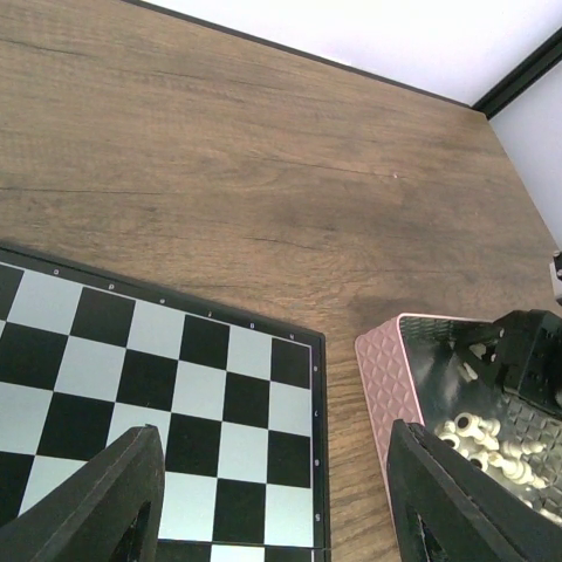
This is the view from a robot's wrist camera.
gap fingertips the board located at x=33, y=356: 189 mm
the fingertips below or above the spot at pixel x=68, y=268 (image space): below
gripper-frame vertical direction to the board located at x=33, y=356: down
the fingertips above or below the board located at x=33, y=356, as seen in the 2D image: below
